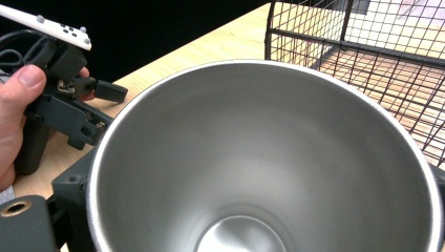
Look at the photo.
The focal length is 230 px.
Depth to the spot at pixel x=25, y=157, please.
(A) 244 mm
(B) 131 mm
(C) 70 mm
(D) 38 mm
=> A
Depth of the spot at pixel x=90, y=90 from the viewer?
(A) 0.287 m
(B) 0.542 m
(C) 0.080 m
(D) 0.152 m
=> A
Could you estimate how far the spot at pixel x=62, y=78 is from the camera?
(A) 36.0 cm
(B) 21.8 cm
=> B
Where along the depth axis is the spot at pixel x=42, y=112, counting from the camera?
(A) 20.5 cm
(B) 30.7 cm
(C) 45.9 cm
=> A
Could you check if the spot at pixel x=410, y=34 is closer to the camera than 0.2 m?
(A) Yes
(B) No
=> B
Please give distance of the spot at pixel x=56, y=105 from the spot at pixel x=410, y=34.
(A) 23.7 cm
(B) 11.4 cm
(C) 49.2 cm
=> C
